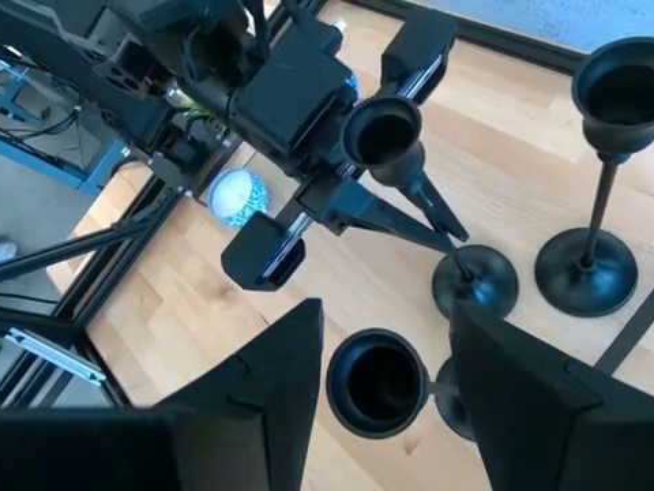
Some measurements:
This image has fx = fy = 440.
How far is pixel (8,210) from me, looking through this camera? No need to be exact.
243 centimeters
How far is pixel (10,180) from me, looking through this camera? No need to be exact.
252 centimeters
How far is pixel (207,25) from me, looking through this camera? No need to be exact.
22 centimeters
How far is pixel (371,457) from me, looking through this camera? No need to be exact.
50 centimeters
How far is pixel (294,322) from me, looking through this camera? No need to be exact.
9 centimeters
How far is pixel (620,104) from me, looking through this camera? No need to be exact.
14 centimeters
